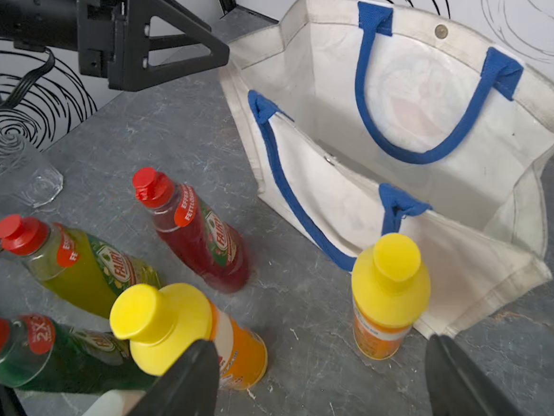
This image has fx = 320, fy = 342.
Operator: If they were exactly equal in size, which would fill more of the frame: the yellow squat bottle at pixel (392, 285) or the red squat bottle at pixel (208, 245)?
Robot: the yellow squat bottle
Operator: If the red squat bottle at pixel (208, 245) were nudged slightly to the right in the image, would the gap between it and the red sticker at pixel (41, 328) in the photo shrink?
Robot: no
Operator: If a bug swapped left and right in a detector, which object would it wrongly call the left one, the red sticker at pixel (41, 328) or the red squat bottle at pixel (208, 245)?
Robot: the red squat bottle
